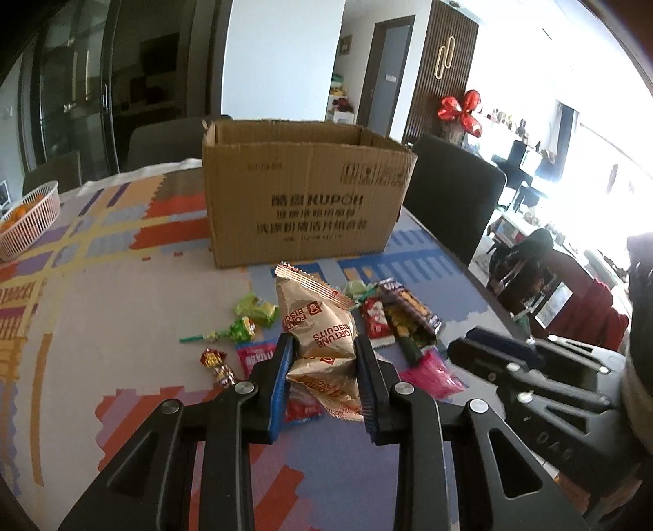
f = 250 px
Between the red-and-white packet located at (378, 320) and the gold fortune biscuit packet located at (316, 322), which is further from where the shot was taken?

the red-and-white packet

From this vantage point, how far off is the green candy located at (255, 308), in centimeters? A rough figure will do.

24 centimeters

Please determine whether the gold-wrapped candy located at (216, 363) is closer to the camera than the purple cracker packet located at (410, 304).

yes

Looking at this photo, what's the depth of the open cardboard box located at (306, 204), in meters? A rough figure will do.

0.26 meters

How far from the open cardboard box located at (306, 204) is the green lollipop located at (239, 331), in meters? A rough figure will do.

0.15 meters

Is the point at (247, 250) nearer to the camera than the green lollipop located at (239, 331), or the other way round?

the green lollipop located at (239, 331)

